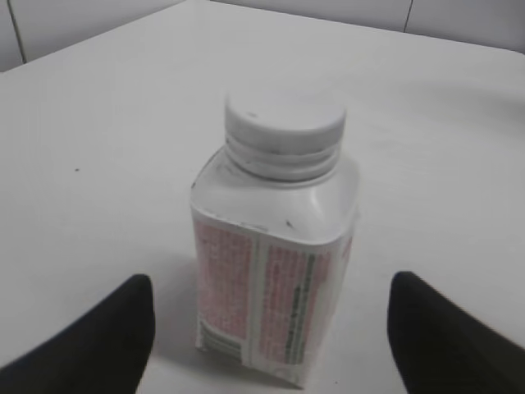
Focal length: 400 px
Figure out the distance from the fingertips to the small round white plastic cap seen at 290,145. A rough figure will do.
About 5 centimeters
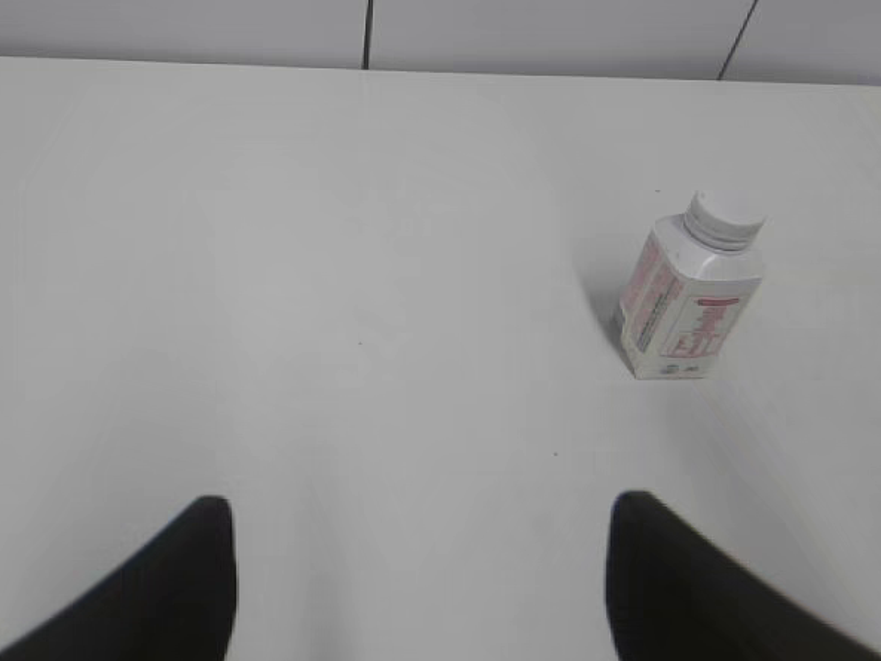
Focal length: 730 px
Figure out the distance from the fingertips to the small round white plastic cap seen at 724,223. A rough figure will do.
About 26 centimeters
